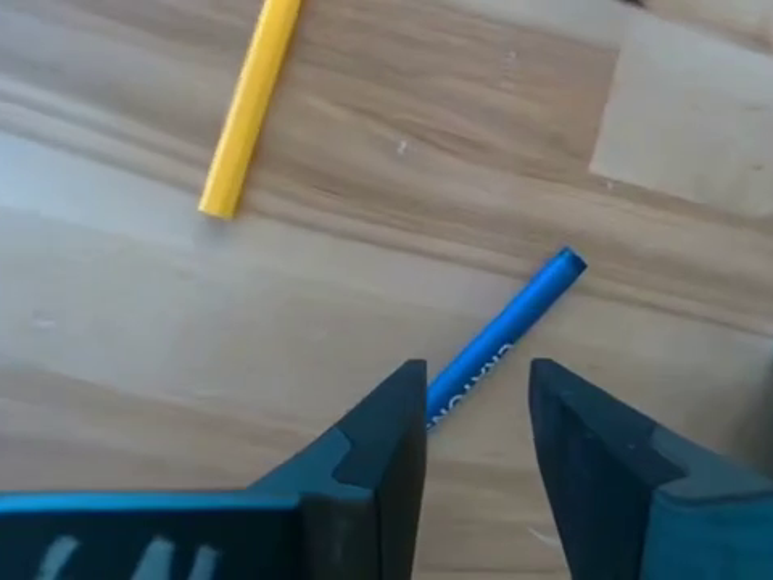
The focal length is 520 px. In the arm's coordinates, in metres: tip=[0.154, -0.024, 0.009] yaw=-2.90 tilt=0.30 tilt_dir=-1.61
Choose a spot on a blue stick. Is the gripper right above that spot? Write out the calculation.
Blue stick: pixel (467, 369)
Going straight down, the gripper lands at: (472, 360)
Gap right in the picture ≈ -0.002 m
Gap up in the picture ≈ -0.003 m
Picture right, in the arm's axes = (cos(yaw), sin(yaw)) = (cos(-2.90), sin(-2.90)) = (-0.971, -0.239)
Picture up, in the arm's axes = (-sin(yaw), cos(yaw)) = (0.239, -0.971)
Move = gap right * picture right + gap up * picture up = -0.002 * (-0.971, -0.239) + (-0.003) * (0.239, -0.971) = (0.001, 0.003) m
Goal = tip + move = (0.154, -0.024) + (0.001, 0.003) = (0.155, -0.021) m
Length of the move = sqrt(0.001^2 + 0.003^2) = 0.003 m
Lined up (within 0.02 m)? 0.003 < 0.02, so yes
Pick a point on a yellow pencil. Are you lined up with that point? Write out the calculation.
Yellow pencil: pixel (263, 58)
Going straight down, the gripper lands at: (472, 360)
Gap right in the picture ≈ -0.049 m
Gap up in the picture ≈ 0.071 m
Picture right, in the arm's axes = (cos(yaw), sin(yaw)) = (cos(-2.90), sin(-2.90)) = (-0.971, -0.239)
Picture up, in the arm's axes = (-sin(yaw), cos(yaw)) = (0.239, -0.971)
Move = gap right * picture right + gap up * picture up = -0.049 * (-0.971, -0.239) + 0.071 * (0.239, -0.971) = (0.065, -0.057) m
Goal = tip + move = (0.154, -0.024) + (0.065, -0.057) = (0.219, -0.081) m
Length of the move = sqrt(0.065^2 + (-0.057)^2) = 0.086 m
Lined up (within 0.02 m)? 0.086 >= 0.02, so no
